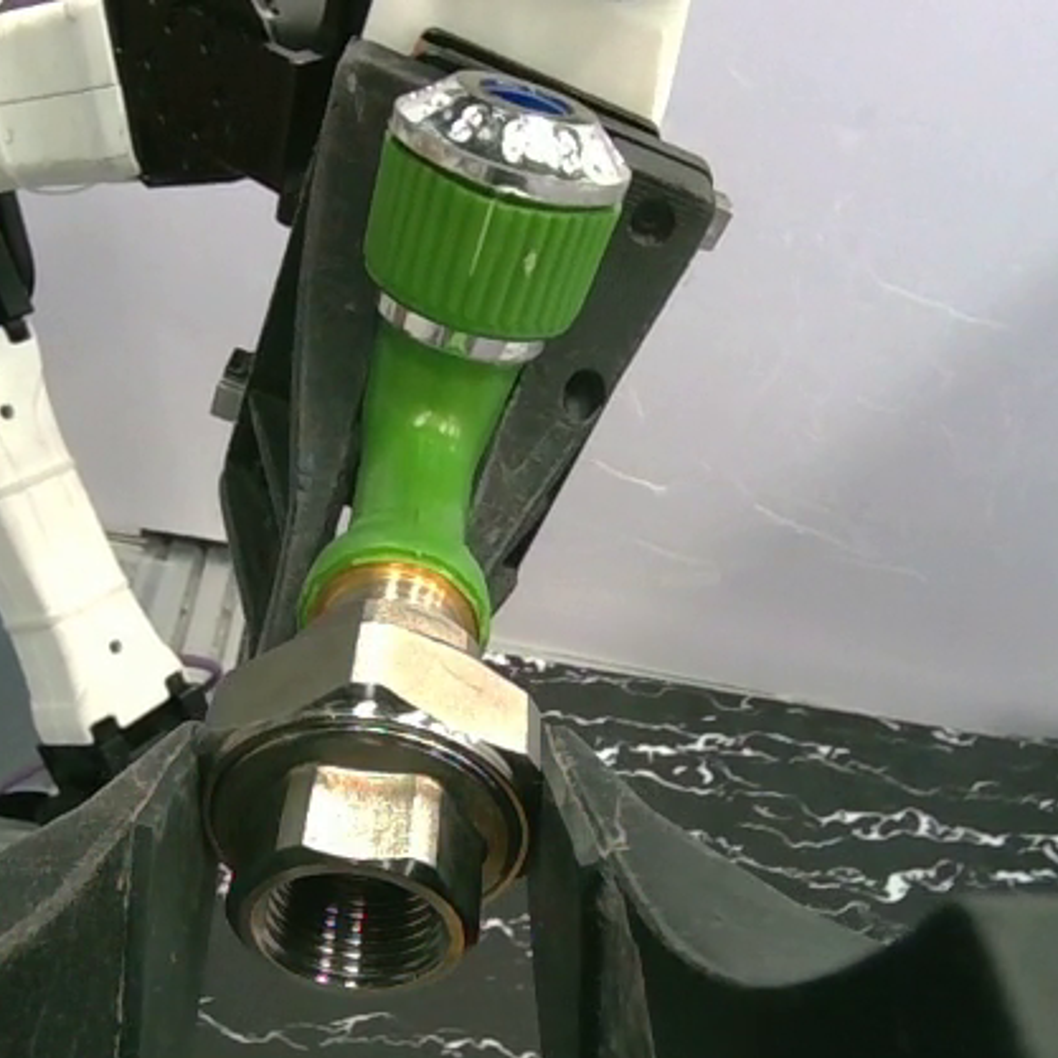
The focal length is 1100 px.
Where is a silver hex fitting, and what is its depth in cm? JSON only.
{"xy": [371, 787], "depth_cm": 11.8}
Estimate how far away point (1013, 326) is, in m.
0.732
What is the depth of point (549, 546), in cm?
86.7
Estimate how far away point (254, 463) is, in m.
0.242
